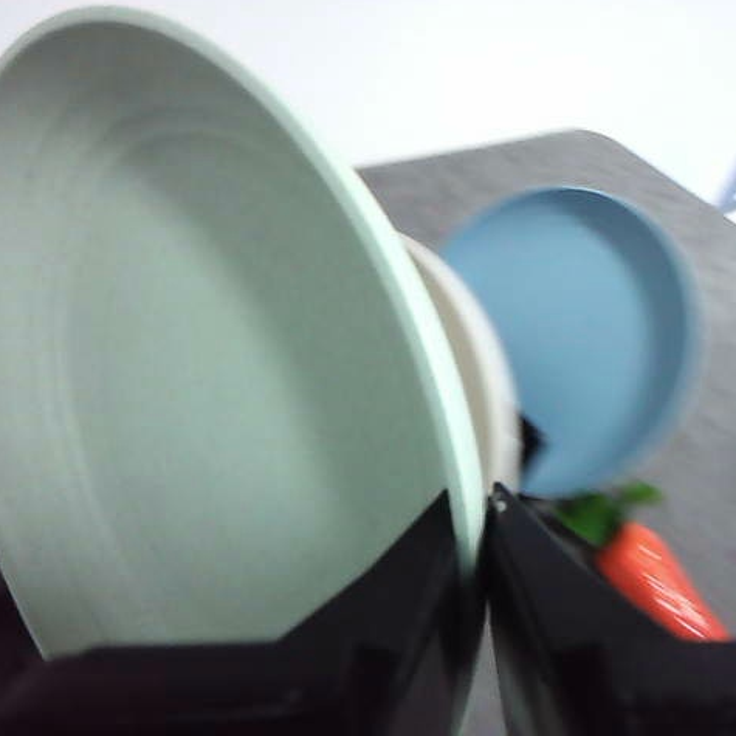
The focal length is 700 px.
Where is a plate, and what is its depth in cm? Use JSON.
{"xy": [581, 285], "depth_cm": 45.8}
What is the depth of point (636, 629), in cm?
8.1
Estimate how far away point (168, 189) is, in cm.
16.3
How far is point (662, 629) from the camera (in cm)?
8.2
